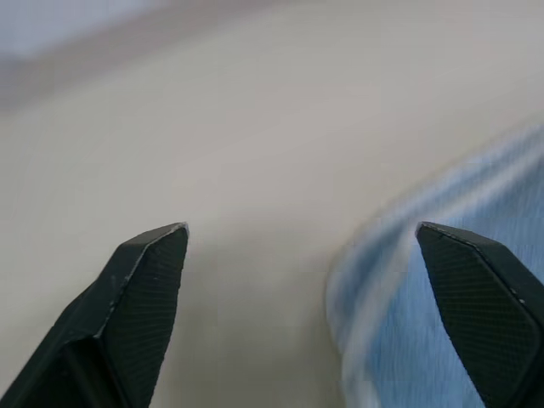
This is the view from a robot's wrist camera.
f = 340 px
### Along the viewing direction, how far away is the spot at pixel (484, 314)?
(1) 14.9 cm
(2) 66.5 cm
(3) 7.0 cm
(4) 31.5 cm
3

### Along the viewing direction, how far away is the spot at pixel (367, 237)?
(1) 6.8 cm
(2) 4.4 cm
(3) 15.9 cm
(4) 10.4 cm
3

### Along the viewing direction, how far away is the spot at pixel (181, 264)?
(1) 18.3 cm
(2) 34.4 cm
(3) 9.7 cm
(4) 64.8 cm
3

### Along the viewing direction, how far away is the spot at pixel (358, 363)?
(1) 12.2 cm
(2) 18.9 cm
1

### Along the viewing direction, how far away is the spot at pixel (312, 284)?
(1) 10.5 cm
(2) 14.8 cm
2

### Along the viewing direction, how far away is the spot at pixel (439, 191)?
(1) 53.1 cm
(2) 24.6 cm
(3) 16.7 cm
(4) 36.1 cm
3

